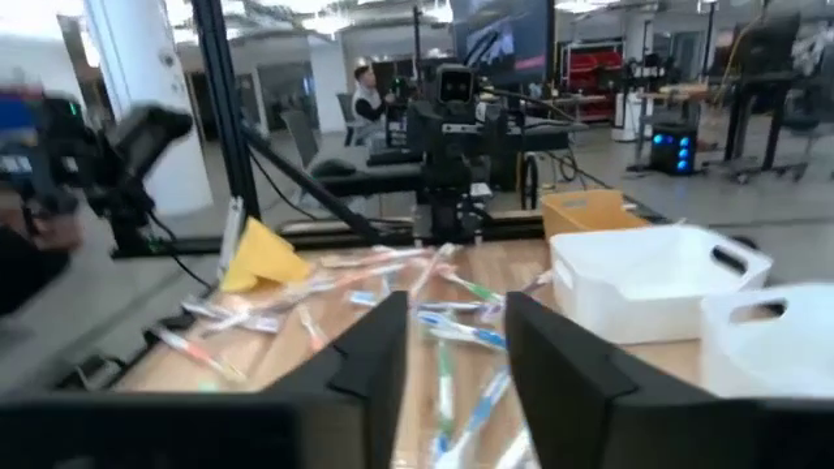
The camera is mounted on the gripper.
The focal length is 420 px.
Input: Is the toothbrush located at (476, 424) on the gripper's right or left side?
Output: Right.
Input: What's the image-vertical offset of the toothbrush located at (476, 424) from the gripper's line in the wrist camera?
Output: 8.5 inches down.
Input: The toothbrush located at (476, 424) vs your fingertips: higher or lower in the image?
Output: Lower.
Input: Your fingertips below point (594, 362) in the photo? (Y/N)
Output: N.
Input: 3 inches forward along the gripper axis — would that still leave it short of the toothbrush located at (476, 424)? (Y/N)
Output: Y.
